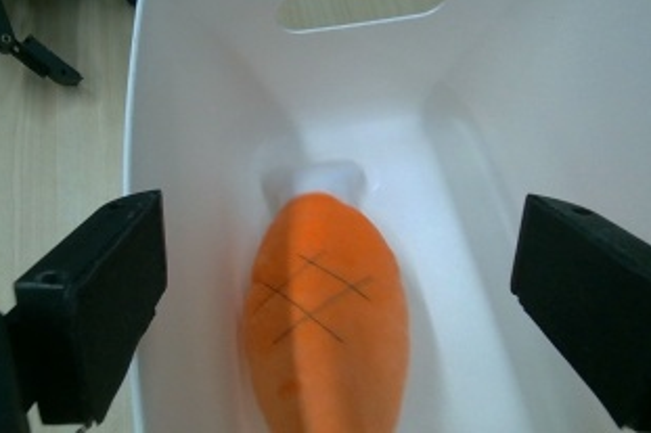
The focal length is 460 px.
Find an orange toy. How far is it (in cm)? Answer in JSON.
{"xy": [323, 312], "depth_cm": 19.6}
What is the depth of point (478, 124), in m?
0.288
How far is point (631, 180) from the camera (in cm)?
19.5
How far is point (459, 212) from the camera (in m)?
0.277
